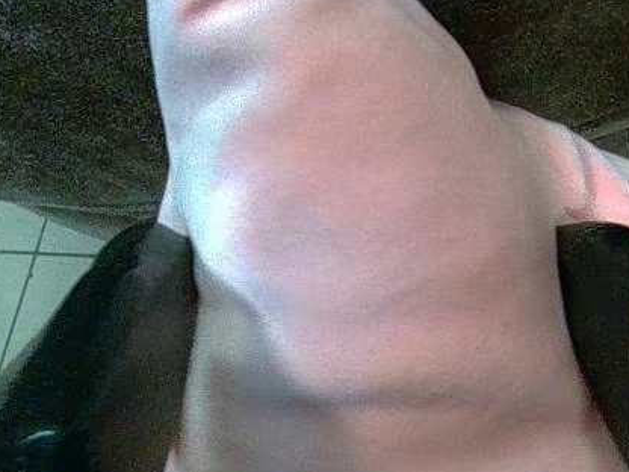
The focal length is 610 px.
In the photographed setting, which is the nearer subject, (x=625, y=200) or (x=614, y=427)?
(x=614, y=427)

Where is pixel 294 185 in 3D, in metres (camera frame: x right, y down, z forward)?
(-0.003, -0.007, 0.080)

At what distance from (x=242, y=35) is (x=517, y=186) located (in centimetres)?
4.8

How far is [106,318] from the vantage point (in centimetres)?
7.1

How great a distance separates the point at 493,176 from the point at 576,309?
0.02 meters

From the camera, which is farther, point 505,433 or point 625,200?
point 625,200

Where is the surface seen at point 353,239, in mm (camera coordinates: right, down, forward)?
(5, 1, 80)

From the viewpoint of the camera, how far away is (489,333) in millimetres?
83

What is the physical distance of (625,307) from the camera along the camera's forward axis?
79 mm

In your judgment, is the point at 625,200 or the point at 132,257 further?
the point at 625,200

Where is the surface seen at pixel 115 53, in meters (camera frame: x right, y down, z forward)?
(-0.038, -0.034, 0.114)

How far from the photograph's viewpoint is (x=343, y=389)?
81 mm

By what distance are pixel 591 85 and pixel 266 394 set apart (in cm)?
11.0

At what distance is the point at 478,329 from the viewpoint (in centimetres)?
8.2

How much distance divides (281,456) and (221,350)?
0.055 ft

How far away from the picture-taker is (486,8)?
0.10 m

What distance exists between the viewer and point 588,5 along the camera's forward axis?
0.368 ft

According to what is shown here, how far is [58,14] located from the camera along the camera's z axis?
10.1 centimetres

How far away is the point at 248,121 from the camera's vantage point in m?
0.08

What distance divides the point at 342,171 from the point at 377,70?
0.048 ft

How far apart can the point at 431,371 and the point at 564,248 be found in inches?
1.33
